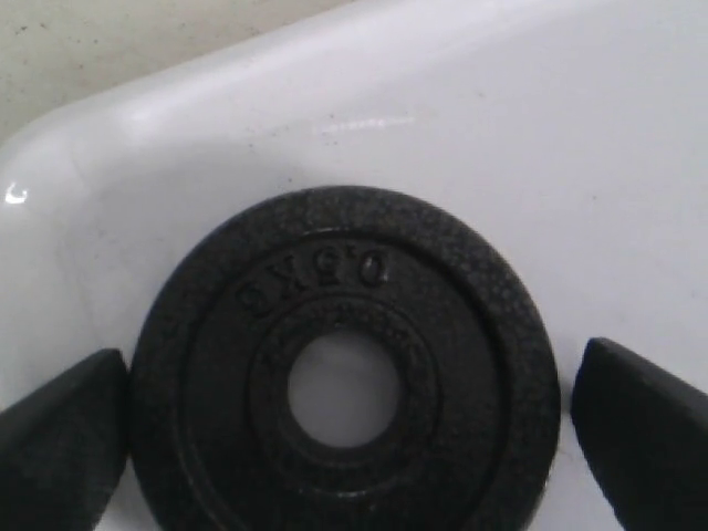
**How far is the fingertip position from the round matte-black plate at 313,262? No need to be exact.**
~32 mm.

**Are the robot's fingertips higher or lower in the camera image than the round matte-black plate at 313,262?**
Lower.

